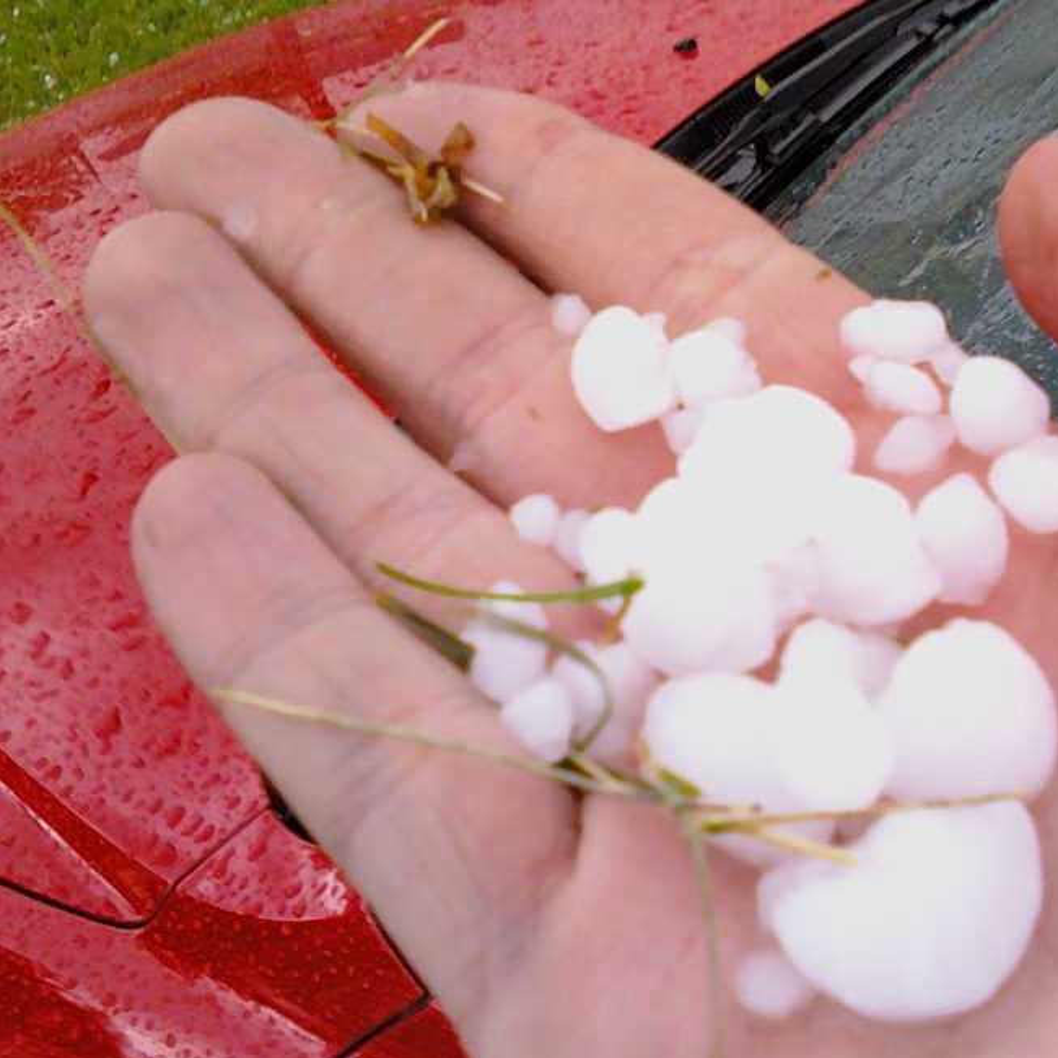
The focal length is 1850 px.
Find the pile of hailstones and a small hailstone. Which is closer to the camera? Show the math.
Pile of hailstones: at (824, 638), depth ≈ 20.0 cm
Small hailstone: at (913, 913), depth ≈ 17.9 cm
Comparison: 17.9 < 20.0
Closer: small hailstone
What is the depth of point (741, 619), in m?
0.200
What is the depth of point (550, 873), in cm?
19.2
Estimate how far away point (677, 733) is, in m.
0.193
